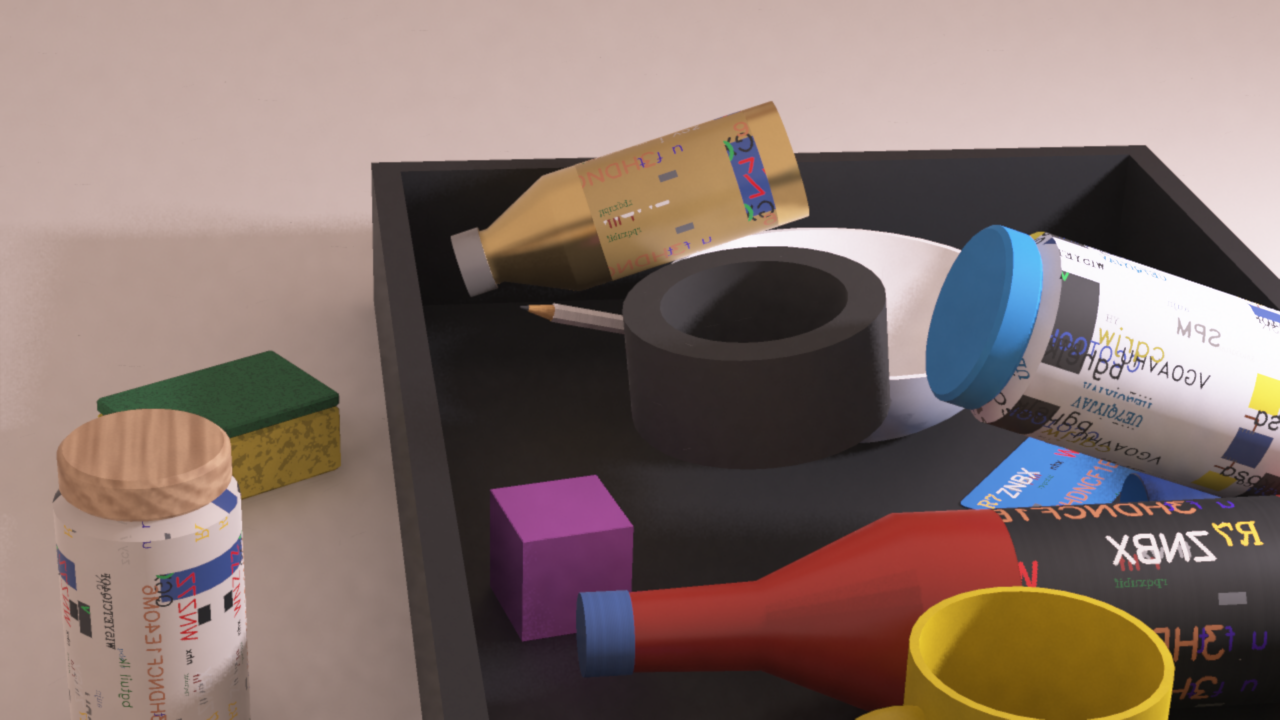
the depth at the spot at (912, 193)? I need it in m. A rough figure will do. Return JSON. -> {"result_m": 1.2}
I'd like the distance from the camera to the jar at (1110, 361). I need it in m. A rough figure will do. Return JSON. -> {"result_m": 0.9}
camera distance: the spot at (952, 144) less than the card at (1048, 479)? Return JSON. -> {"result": false}
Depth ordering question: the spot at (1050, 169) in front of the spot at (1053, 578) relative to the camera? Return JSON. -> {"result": false}
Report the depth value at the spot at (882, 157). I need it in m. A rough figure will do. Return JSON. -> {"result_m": 1.2}
